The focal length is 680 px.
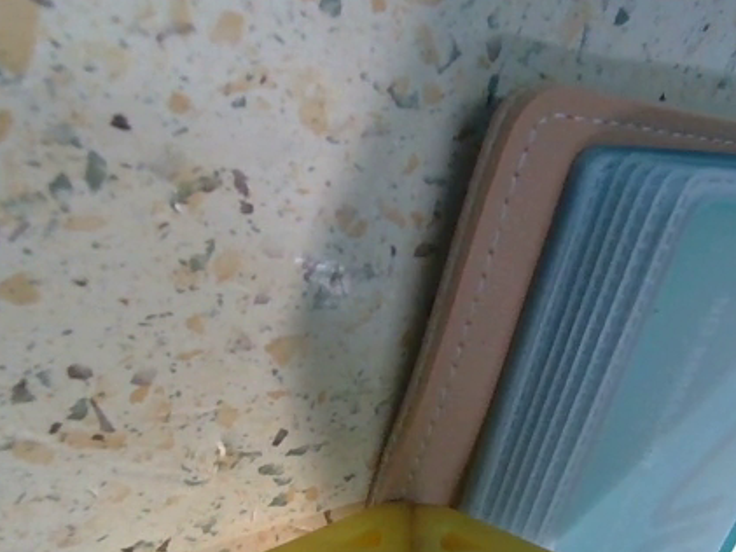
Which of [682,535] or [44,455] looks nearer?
[44,455]

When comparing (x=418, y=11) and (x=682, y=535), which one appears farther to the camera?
(x=682, y=535)

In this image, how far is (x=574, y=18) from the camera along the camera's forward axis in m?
0.073

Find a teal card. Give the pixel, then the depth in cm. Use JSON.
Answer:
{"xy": [715, 348], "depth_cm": 8.9}

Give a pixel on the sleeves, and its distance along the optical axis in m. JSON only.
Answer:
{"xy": [576, 331], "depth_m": 0.079}

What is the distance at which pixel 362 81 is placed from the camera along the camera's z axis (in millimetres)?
63

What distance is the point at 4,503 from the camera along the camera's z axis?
6.3 cm

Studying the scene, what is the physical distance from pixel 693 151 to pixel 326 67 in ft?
0.167

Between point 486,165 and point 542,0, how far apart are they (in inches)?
0.69

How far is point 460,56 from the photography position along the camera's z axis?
0.068 m

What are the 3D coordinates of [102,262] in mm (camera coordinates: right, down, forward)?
(-22, -1, 58)

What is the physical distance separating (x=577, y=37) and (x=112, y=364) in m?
0.059

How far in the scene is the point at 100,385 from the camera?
0.063 m

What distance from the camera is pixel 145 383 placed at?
65 mm

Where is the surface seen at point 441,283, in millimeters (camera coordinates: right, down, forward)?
(9, 1, 78)

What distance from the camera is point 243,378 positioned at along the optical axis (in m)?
0.071

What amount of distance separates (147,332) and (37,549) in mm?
25

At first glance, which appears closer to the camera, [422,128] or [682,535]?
[422,128]

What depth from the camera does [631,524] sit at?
100 mm
